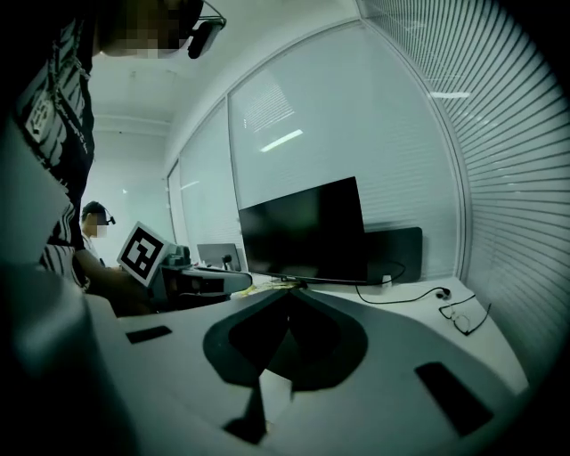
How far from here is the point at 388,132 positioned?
1.307ft

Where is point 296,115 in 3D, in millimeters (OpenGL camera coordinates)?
(46, 548, -569)

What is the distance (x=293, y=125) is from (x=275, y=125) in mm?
112

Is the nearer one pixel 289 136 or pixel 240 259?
pixel 289 136

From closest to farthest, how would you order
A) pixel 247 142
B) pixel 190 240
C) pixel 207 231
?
pixel 247 142 → pixel 207 231 → pixel 190 240

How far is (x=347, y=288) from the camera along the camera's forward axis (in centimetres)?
46.1

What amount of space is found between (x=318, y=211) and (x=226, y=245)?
2.752 feet

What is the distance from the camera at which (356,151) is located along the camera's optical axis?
0.486 m

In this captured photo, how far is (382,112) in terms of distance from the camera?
1.261 ft

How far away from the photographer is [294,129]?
0.593 m

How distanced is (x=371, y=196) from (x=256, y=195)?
24.55 inches

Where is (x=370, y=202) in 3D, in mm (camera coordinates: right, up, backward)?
(350, 90, -505)

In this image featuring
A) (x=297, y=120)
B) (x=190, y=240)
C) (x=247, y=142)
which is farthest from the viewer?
(x=190, y=240)

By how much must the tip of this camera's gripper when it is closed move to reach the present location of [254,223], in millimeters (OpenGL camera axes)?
(-146, 58, -513)

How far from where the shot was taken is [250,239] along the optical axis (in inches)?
25.82

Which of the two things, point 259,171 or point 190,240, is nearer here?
point 259,171

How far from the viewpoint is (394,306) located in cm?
29.5

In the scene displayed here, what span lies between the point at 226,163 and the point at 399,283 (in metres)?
1.176

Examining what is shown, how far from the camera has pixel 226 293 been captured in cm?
16.0

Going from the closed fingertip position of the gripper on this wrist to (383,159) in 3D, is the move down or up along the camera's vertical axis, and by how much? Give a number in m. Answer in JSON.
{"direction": "up", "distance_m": 0.310}

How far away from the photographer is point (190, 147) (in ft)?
3.741

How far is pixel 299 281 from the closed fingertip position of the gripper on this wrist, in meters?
0.533

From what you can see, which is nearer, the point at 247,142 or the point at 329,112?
the point at 329,112

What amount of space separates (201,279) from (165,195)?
2.851 metres

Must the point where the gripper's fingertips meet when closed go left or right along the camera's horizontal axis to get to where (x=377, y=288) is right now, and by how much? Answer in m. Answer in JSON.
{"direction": "right", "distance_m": 0.328}

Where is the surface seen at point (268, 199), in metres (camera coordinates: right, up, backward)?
(-0.106, 0.144, -0.761)

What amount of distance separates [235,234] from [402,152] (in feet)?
3.580
